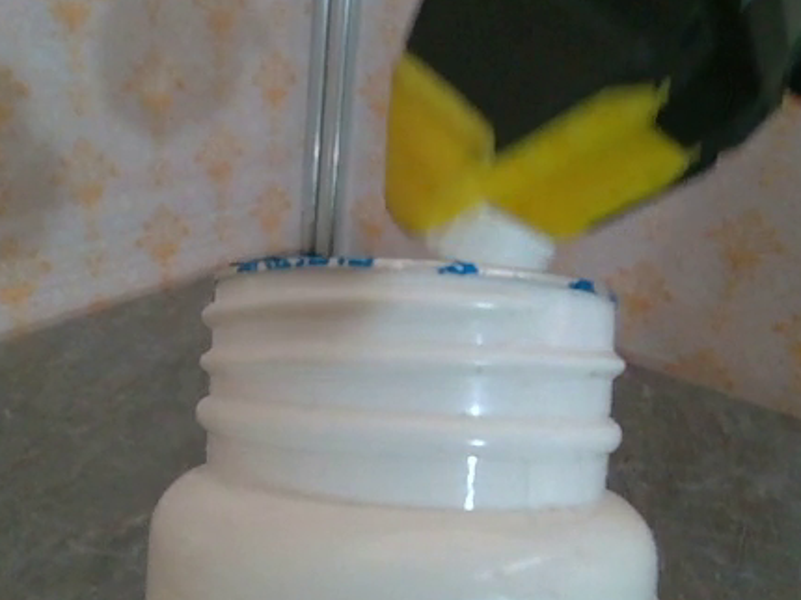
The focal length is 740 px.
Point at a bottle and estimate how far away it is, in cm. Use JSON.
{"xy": [405, 546], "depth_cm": 5.4}
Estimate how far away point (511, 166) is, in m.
0.171
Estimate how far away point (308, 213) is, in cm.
79.0
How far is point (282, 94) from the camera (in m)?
0.703
